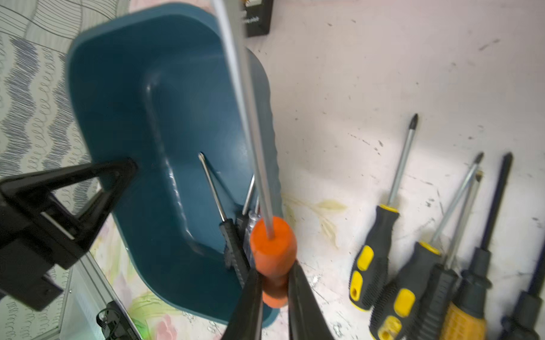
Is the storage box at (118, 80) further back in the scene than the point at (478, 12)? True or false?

True.

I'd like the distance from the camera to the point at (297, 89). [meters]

The range from the camera to the point at (297, 89) is 0.216 m.

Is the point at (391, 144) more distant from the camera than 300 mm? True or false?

False.

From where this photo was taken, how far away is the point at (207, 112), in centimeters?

Measured from the camera, the point at (207, 112) is 20.5 cm away.

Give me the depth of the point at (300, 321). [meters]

From the viewpoint of this photo, the point at (300, 321) is 0.063 m away.

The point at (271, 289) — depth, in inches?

From the viewpoint of this photo, the point at (271, 289) is 3.4 in away.

